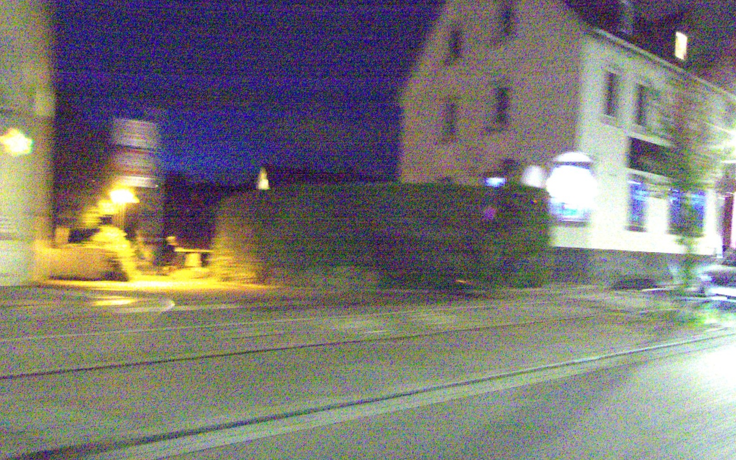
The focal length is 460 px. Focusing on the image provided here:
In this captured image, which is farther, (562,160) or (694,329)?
(562,160)

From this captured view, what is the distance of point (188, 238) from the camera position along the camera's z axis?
34098mm

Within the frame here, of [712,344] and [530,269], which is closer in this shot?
[712,344]

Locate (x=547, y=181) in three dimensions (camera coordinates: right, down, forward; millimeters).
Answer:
(5744, -1487, 14919)

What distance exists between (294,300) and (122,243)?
14325 mm

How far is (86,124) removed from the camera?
2125 centimetres

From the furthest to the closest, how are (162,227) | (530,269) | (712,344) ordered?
(162,227) > (530,269) > (712,344)

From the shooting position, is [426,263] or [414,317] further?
[426,263]

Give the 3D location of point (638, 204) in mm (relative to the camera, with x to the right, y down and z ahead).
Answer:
(9362, -830, 16157)

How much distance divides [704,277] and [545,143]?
577 centimetres

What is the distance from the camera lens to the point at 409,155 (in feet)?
69.1

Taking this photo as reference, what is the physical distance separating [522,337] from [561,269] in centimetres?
875

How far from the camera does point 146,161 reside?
1063 cm

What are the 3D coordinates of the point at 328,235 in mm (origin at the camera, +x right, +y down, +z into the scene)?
(-1111, 134, 12631)

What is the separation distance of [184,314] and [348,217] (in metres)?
6.10

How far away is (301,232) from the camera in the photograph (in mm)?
13022

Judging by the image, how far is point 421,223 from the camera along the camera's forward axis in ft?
37.8

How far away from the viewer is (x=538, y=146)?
49.9ft

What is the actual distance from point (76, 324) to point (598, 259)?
14.3 metres

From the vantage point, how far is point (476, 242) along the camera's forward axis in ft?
38.5

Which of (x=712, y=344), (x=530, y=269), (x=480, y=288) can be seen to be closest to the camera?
(x=712, y=344)

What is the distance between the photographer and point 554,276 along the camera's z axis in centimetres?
1470

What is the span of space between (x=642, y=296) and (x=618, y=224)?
14.0 ft
